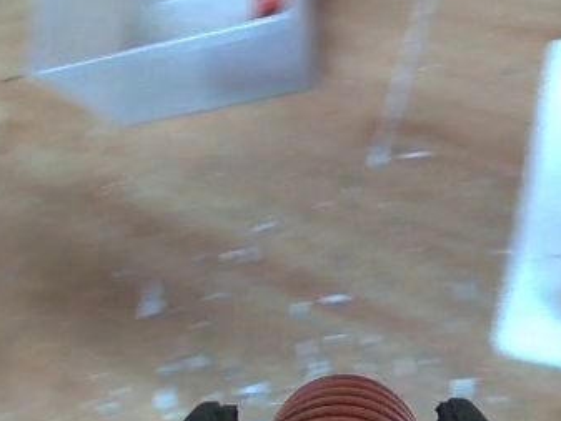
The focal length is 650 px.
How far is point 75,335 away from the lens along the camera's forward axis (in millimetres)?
357

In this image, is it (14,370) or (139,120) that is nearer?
(14,370)

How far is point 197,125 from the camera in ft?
1.264

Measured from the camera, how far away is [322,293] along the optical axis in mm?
320

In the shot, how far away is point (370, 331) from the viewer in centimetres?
30.5

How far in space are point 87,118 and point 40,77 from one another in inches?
2.98

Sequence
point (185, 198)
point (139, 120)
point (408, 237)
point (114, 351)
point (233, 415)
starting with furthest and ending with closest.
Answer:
point (139, 120) → point (185, 198) → point (114, 351) → point (408, 237) → point (233, 415)

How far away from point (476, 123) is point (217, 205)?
14.6 centimetres

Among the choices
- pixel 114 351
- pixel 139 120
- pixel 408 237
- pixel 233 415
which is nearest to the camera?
pixel 233 415

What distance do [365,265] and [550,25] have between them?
0.163m

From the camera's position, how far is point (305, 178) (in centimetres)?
34.8

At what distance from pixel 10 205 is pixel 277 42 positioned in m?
0.200

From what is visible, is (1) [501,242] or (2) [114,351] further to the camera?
(2) [114,351]

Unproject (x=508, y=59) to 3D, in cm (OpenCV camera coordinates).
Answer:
(12.2, -8.1, 33.6)

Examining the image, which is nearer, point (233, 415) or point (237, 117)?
point (233, 415)

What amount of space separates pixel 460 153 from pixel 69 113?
0.248 metres

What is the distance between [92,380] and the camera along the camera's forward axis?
343mm

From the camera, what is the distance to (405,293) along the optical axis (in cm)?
30.6

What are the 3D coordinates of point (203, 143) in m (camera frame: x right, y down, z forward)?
(-0.044, -0.038, 0.378)

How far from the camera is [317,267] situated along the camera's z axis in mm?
326

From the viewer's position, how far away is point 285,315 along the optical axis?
32.2 centimetres

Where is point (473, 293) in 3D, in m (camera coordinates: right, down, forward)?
(0.090, 0.039, 0.295)

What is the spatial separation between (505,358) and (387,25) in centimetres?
19.8
